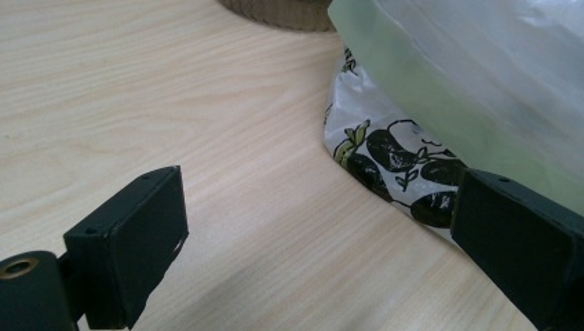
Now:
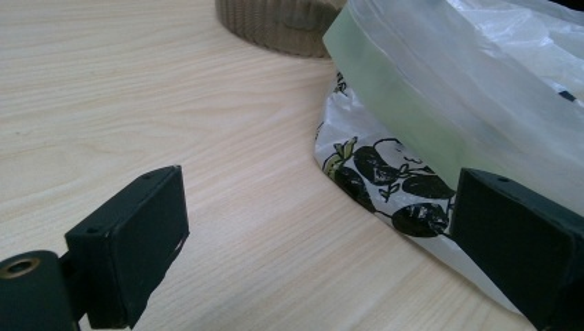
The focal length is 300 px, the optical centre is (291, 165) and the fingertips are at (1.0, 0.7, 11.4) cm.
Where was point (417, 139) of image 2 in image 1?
[439, 122]
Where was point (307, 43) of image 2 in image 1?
[310, 16]
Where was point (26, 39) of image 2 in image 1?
[9, 30]
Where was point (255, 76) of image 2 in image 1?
[256, 56]
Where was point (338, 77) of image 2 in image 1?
[346, 55]
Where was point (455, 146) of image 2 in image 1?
[482, 130]
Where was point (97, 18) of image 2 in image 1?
[82, 2]
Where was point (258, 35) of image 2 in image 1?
[256, 10]
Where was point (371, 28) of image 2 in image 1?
out of view
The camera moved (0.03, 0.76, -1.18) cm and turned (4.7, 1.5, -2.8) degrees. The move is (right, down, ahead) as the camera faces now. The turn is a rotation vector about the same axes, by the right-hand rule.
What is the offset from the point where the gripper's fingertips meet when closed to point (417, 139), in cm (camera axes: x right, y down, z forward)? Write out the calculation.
Match in image 1: (439, 122)
Lens distortion: small
With the camera's turn undone = (439, 122) rotated by (-4.7, -1.5, 2.8) degrees = (430, 154)
Disparity in y = 154 - 139 = 15 px
Pixels from centre = 154 - 165 = -11 px
Depth = (focal length × move down - pixels from centre × move ahead) / disparity = (300 × 0.76 - (-11) × (-1.18)) / 15 = (228 - 12.98) / 15 = 215.02 / 15 = 14.3 cm
Right of the camera = (x - centre x) × depth / focal length = (417 - 291) × 14.3 / 300 = 6.0 cm
Down from the camera = (y - centre y) × depth / focal length = (139 - 165) × 14.3 / 300 = -1.2 cm
Offset = (right, down, depth) - fingertips = (6.0, -1.2, 14.3) - (1.0, 0.7, 11.4) = (5.0, -1.9, 2.9) cm
Between the fingers? no
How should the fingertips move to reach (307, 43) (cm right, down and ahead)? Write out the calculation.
Match in image 1: (310, 16)
Lens distortion: small
With the camera's turn undone = (310, 16) rotated by (-4.7, -1.5, 2.8) degrees = (308, 47)
Disparity in y = 47 - 43 = 4 px, too small to triangulate
Depth by eye ≈ 25.6 cm
Right of the camera = (x - centre x) × depth / focal length = (307 - 291) × 25.6 / 300 = 1.4 cm
Down from the camera = (y - centre y) × depth / focal length = (43 - 165) × 25.6 / 300 = -10.4 cm
Offset = (right, down, depth) - fingertips = (1.4, -10.4, 25.6) - (1.0, 0.7, 11.4) = (0.4, -11.1, 14.2) cm
Between the fingers? no
